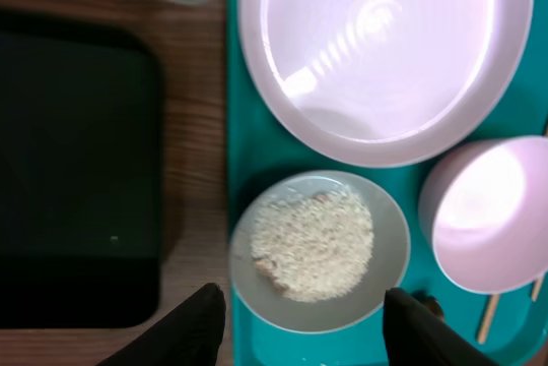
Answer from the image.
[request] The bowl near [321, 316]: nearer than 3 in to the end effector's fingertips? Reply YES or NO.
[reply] NO.
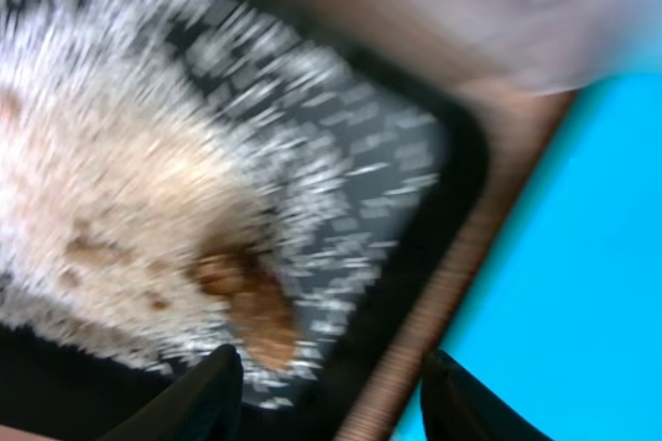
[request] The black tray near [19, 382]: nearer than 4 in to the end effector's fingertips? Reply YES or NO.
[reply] NO.
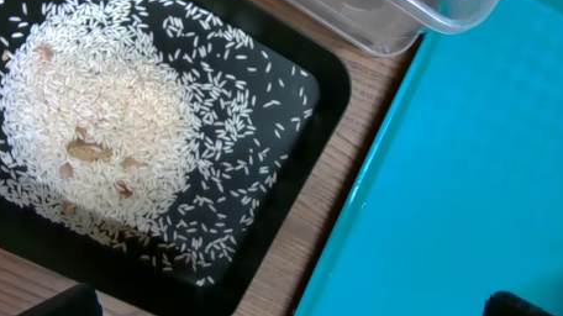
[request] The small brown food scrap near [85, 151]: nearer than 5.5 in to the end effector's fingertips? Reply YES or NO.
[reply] NO.
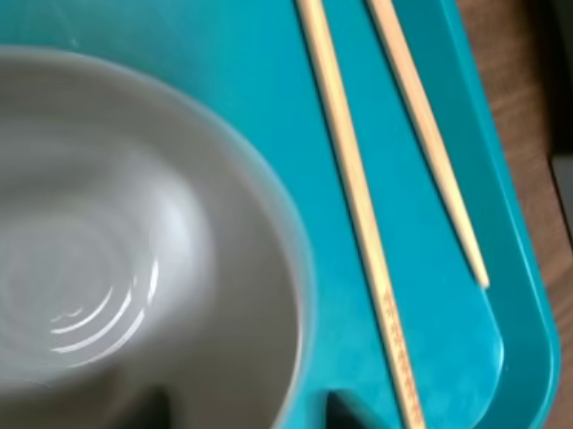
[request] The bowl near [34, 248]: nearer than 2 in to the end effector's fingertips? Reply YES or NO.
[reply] NO.
